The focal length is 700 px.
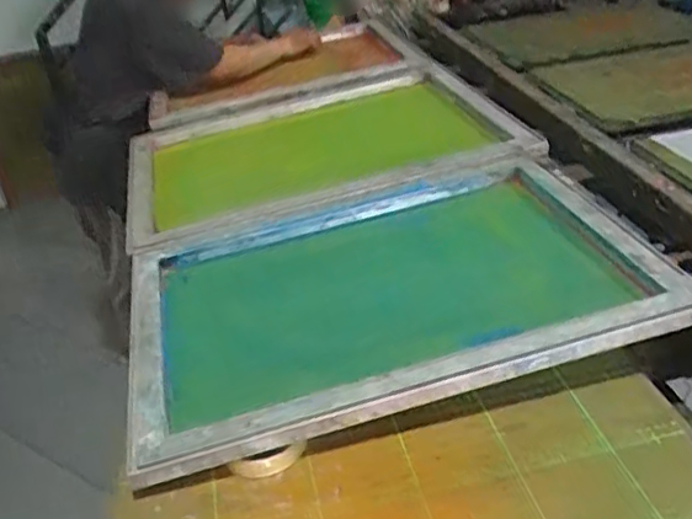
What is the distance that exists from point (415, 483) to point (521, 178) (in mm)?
602

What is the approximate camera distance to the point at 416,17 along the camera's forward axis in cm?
281.7

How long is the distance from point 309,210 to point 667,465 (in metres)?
0.641

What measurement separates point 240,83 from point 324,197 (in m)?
0.796

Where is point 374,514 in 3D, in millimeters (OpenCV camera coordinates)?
(27, 242, 663)

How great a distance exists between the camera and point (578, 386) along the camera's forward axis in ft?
2.646

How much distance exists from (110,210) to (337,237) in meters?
1.137

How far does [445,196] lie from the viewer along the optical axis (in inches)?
46.09

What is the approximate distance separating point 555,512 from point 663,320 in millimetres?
273

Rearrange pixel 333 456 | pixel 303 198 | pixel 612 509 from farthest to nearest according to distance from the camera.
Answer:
pixel 303 198
pixel 333 456
pixel 612 509

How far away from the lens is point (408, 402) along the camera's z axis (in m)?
0.767

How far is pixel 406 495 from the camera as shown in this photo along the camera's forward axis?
680 millimetres

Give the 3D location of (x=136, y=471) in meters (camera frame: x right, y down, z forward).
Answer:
(-0.218, 0.221, 0.729)

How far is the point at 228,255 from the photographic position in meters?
1.111

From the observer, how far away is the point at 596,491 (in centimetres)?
68.0

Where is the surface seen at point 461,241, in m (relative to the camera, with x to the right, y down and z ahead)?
(0.168, -0.026, 1.024)

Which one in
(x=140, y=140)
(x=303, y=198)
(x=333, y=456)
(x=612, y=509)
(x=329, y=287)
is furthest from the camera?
(x=140, y=140)

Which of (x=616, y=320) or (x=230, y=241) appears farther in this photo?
(x=230, y=241)

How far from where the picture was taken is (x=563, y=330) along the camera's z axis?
79.4 cm

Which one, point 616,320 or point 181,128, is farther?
point 181,128

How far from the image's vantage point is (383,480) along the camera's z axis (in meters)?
0.694

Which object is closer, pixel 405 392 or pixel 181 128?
pixel 405 392

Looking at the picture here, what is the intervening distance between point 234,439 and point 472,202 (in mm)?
585
